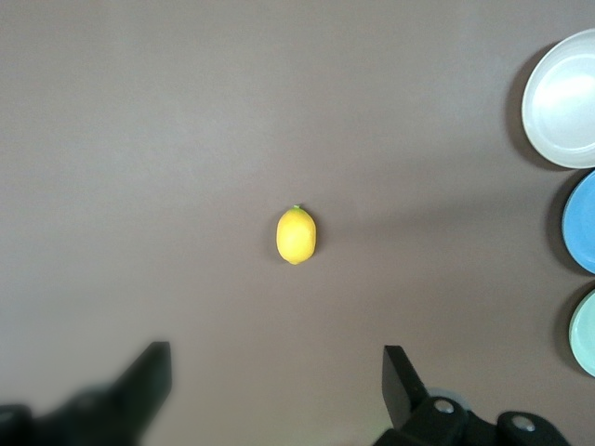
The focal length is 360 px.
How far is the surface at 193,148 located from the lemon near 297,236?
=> About 219 millimeters
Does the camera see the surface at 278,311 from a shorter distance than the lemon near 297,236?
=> No
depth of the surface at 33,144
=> About 576 millimeters
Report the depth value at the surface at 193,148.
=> About 574 millimeters
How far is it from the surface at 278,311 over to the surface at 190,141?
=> About 320 millimeters
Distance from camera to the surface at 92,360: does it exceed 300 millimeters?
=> Yes
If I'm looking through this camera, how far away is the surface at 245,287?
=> About 621 millimeters
